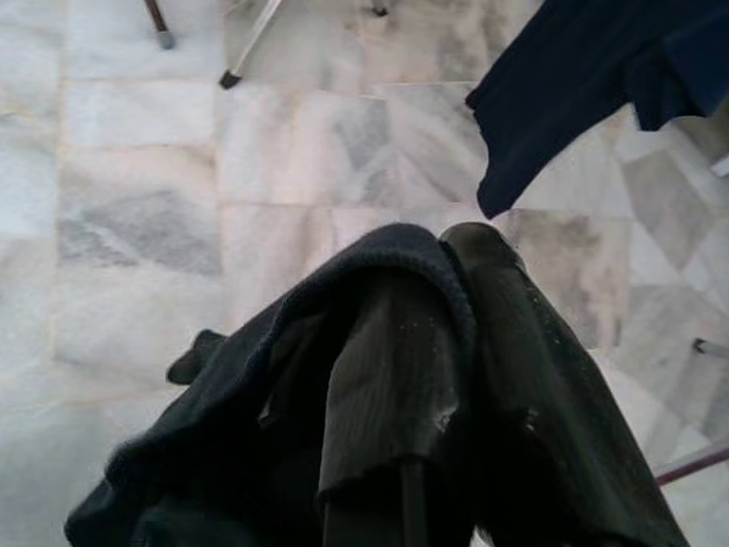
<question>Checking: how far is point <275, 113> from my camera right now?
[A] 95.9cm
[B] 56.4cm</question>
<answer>[A] 95.9cm</answer>
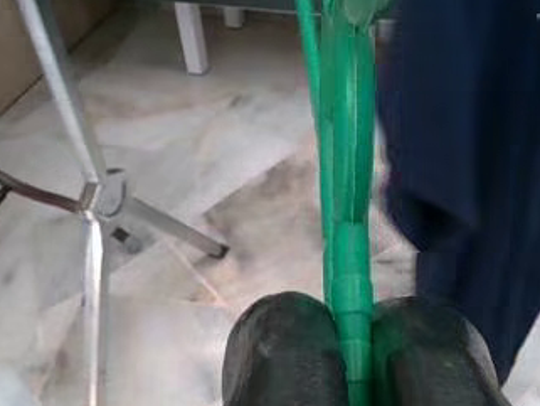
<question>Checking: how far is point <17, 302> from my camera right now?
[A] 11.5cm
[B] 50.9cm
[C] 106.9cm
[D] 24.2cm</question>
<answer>[C] 106.9cm</answer>
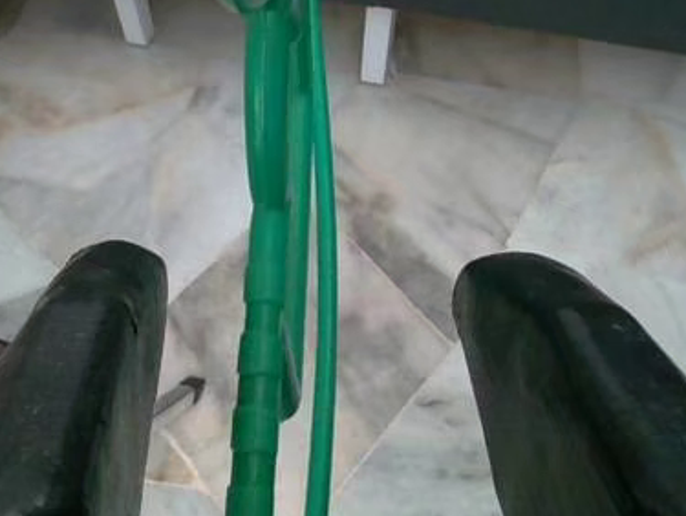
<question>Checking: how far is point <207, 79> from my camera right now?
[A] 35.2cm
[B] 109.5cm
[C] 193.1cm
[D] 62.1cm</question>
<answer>[B] 109.5cm</answer>
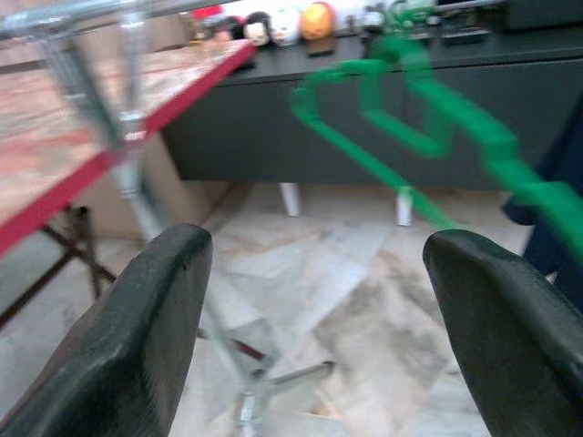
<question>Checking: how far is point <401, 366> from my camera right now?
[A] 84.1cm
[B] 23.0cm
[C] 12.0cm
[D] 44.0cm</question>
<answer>[A] 84.1cm</answer>
